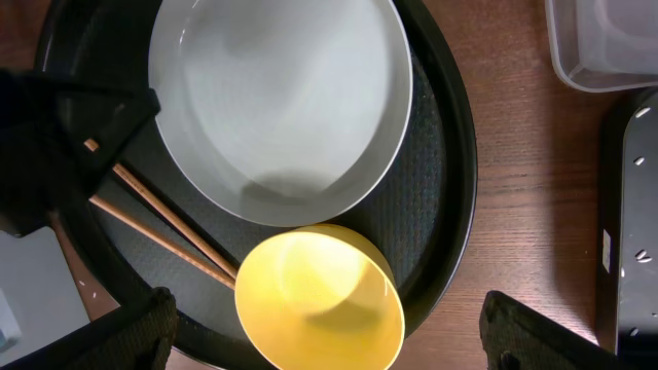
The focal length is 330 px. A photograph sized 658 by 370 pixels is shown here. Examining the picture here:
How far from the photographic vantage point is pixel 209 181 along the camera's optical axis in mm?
259

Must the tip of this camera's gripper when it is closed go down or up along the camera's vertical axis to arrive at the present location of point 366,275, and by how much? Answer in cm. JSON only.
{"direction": "down", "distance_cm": 3.5}

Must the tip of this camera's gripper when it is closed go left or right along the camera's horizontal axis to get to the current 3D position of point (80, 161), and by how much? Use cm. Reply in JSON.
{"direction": "left", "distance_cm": 12.6}

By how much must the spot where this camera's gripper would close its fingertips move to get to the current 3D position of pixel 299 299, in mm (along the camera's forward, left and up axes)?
(182, 22, -61)

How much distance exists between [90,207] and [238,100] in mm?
197

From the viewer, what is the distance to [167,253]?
12.19 inches

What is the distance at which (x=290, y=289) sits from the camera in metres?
0.274

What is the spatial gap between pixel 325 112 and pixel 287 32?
0.059 metres

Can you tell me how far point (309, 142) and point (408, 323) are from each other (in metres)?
0.149

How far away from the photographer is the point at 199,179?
0.842ft

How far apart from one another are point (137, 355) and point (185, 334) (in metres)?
0.282

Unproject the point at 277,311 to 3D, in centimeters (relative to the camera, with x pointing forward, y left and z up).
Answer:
(26.6, 3.9, -10.2)

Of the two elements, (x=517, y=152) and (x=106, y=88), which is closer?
(x=106, y=88)

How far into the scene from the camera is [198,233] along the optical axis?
29.3cm

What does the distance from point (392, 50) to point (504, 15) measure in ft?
0.218

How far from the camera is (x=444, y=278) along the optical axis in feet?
0.733

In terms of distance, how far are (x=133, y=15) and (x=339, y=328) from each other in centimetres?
29.2

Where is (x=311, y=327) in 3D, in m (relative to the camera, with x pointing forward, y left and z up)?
(0.273, 0.013, -0.118)

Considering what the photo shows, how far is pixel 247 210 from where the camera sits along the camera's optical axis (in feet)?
0.835

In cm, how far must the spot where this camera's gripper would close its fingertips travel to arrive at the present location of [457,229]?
14.7

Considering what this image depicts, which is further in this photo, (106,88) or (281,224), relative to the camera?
(281,224)

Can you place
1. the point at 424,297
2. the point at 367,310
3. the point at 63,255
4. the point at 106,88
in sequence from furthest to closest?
the point at 63,255 → the point at 367,310 → the point at 424,297 → the point at 106,88

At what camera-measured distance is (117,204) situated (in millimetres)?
310

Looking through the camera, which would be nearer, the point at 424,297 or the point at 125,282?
the point at 424,297

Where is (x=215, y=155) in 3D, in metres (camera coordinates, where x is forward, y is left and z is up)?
(0.263, 0.087, 0.023)

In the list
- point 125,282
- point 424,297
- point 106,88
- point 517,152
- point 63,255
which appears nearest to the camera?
point 106,88

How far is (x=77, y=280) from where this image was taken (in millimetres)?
362
